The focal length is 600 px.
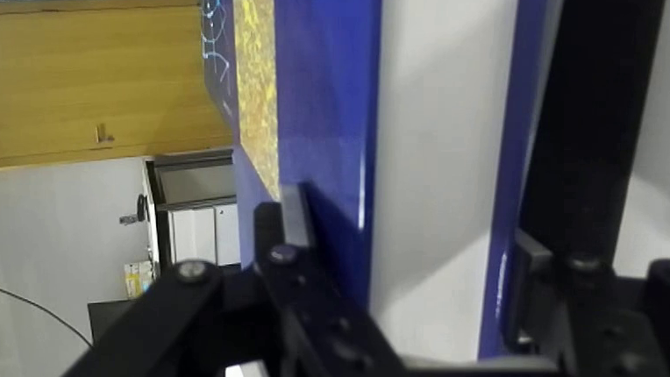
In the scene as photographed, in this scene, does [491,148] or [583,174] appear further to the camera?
[583,174]

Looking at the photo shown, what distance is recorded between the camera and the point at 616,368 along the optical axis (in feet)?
0.298

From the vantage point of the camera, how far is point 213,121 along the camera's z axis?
4.036 metres

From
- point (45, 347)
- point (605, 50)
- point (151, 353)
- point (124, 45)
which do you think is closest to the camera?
point (151, 353)

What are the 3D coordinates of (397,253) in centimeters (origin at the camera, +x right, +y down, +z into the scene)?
(1.4, 1.4, 13.9)

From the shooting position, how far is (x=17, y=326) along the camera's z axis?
13.736 ft

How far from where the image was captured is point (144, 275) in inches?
162.24

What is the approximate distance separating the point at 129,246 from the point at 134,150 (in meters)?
0.780

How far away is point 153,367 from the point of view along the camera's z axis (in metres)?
0.094

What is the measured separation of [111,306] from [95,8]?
2.055 metres

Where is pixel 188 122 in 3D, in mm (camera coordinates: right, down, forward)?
(-994, -450, 3976)

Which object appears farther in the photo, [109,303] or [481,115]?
[109,303]

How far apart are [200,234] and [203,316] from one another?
3603mm

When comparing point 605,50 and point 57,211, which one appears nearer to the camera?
point 605,50

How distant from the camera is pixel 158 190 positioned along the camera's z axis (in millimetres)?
3639

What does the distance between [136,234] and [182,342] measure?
4.399 meters

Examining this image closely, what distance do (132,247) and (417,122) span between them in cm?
444.2

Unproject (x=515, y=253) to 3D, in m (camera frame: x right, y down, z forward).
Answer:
(0.040, 0.014, 0.142)

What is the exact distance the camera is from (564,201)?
0.188 meters

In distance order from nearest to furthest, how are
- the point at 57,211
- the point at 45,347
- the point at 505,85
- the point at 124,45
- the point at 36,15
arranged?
the point at 505,85
the point at 36,15
the point at 124,45
the point at 57,211
the point at 45,347

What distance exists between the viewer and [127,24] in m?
3.555

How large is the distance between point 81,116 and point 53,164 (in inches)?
15.20

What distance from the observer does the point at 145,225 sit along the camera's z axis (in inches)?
165.28
